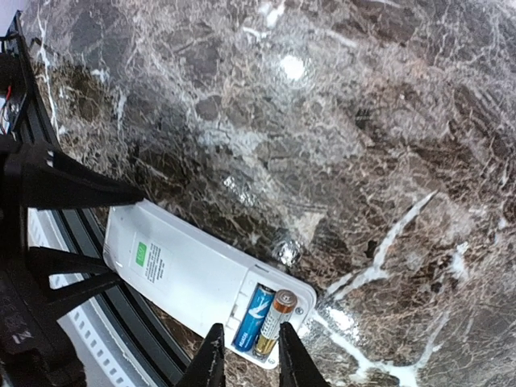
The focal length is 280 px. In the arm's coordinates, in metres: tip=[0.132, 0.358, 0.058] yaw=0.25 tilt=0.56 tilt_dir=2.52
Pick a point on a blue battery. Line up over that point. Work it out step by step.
Blue battery: pixel (260, 304)
Where the gripper would land: (275, 304)
Offset right in the image ≈ -0.008 m
Offset up in the image ≈ -0.002 m
Image right, in the arm's axes = (cos(yaw), sin(yaw)) = (cos(0.25), sin(0.25)) = (0.969, 0.247)
Image up, in the arm's axes = (-sin(yaw), cos(yaw)) = (-0.247, 0.969)
Move = offset right * image right + offset up * image up = -0.008 * (0.969, 0.247) + (-0.002) * (-0.247, 0.969) = (-0.007, -0.004) m
Goal = tip + move = (0.132, 0.358) + (-0.007, -0.004) = (0.125, 0.354) m
Length of the move = sqrt((-0.007)^2 + (-0.004)^2) = 0.008 m
Lined up to begin with (within 0.02 m)? 0.008 < 0.02, so yes
